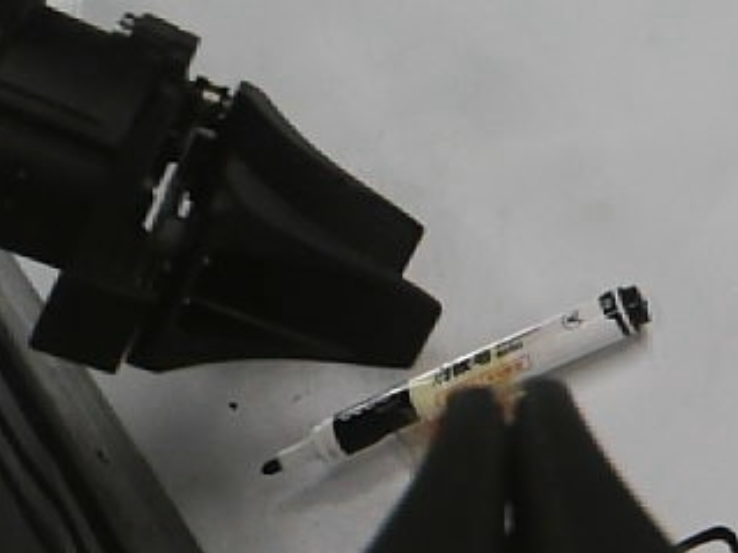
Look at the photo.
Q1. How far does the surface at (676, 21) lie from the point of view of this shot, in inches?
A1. It's 15.8 inches away.

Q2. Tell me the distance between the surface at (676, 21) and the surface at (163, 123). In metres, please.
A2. ~0.200 metres

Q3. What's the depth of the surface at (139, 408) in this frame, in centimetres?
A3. Roughly 46.1 centimetres from the viewpoint.

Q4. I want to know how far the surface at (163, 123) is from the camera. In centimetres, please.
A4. It's about 30.4 centimetres away.

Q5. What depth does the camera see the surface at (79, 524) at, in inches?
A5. That's 19.3 inches.

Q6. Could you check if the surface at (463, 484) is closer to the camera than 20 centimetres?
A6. yep

